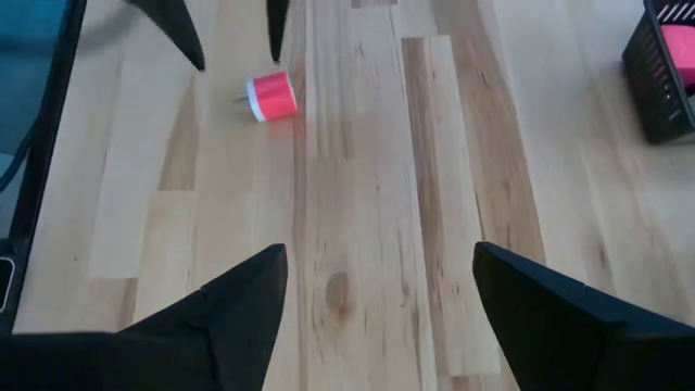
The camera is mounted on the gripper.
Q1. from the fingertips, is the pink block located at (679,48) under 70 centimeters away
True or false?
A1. true

